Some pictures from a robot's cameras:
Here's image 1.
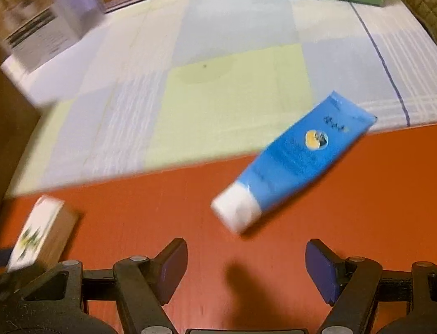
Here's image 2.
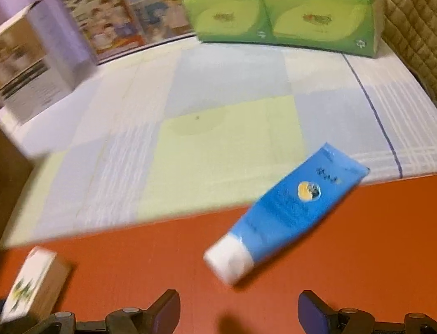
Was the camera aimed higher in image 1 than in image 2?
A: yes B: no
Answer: B: no
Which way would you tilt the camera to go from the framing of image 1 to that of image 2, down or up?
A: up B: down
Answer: A: up
